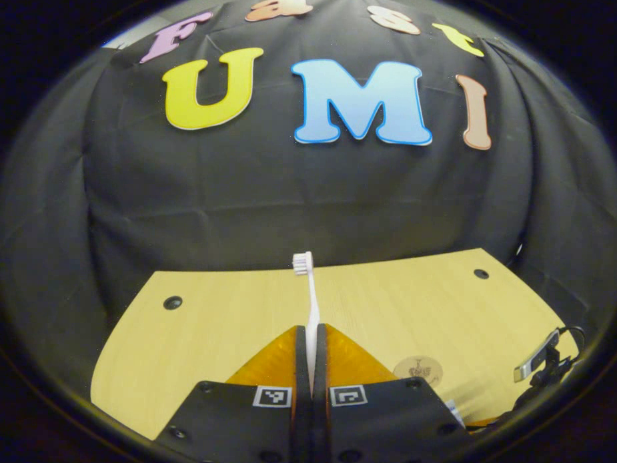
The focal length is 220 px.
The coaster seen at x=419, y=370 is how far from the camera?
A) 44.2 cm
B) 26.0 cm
B

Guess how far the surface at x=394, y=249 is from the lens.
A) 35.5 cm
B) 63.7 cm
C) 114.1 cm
B

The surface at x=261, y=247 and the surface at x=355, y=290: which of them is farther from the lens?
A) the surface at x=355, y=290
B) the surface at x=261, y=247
B

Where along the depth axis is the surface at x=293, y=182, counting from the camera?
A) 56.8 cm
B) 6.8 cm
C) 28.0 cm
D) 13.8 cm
A

